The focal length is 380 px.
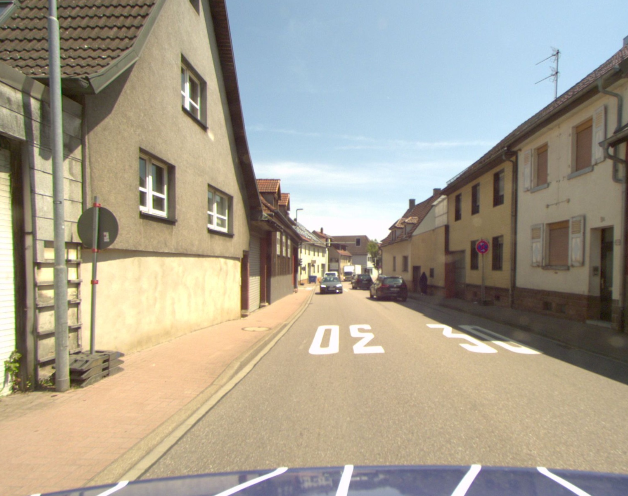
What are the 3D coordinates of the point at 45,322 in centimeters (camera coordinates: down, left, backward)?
(99, 346, -520)

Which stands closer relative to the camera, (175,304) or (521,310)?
(175,304)

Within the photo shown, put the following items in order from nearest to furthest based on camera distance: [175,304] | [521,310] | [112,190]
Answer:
[112,190] → [175,304] → [521,310]

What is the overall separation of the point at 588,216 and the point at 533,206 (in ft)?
9.93

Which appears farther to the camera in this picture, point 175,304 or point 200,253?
point 200,253

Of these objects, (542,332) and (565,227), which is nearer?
(542,332)

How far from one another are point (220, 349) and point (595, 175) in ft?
34.1

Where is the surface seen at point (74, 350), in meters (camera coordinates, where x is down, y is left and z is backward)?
(1.48, 3.37, -5.60)

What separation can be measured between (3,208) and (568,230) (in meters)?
13.0

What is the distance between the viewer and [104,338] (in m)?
6.21

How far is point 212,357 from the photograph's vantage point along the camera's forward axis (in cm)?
725

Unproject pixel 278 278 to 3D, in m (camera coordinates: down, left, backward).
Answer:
(1.66, 1.77, -20.04)

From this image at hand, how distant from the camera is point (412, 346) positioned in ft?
26.7

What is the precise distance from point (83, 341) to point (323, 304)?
15473 mm

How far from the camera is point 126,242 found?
6738 mm

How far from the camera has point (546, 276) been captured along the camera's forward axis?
11.6 m

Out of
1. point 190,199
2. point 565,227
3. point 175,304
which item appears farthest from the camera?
point 565,227

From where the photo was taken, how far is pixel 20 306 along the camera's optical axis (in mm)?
4847

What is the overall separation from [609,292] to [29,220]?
12.2m

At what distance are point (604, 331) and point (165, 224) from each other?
10.8m

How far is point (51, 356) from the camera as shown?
5206 millimetres

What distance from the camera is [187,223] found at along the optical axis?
892 centimetres

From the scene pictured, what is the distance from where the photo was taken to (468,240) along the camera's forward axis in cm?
1869
